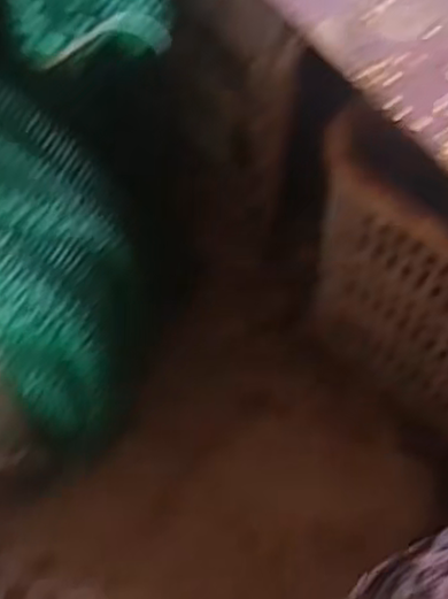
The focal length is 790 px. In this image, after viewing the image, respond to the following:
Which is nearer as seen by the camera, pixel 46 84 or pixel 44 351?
pixel 44 351

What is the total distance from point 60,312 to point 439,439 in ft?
1.294

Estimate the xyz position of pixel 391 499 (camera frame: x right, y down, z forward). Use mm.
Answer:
(162, 194, 750)

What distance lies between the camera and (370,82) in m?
0.491

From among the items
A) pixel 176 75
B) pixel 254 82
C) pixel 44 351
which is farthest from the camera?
pixel 176 75

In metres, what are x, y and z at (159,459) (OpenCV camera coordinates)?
(-0.060, 0.149, 0.742)

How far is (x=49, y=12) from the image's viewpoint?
0.528m

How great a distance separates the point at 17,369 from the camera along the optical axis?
0.531 meters

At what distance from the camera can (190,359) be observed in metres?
0.769

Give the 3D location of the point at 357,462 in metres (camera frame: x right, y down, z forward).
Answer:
(0.131, 0.160, 0.760)

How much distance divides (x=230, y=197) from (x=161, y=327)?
0.140m

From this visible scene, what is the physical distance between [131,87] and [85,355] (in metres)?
0.261

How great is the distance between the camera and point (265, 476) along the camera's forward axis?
752 millimetres

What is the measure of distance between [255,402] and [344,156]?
0.301m

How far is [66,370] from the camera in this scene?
22.28 inches

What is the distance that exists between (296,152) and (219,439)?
0.940 feet

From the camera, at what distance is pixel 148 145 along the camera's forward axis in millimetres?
738

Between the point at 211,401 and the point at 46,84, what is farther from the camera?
the point at 211,401

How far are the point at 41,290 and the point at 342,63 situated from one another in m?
0.250

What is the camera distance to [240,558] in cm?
72.1

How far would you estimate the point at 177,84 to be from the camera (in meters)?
0.712

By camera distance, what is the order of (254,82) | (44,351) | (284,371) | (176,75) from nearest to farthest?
(44,351), (254,82), (176,75), (284,371)

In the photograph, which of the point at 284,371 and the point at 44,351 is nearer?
the point at 44,351
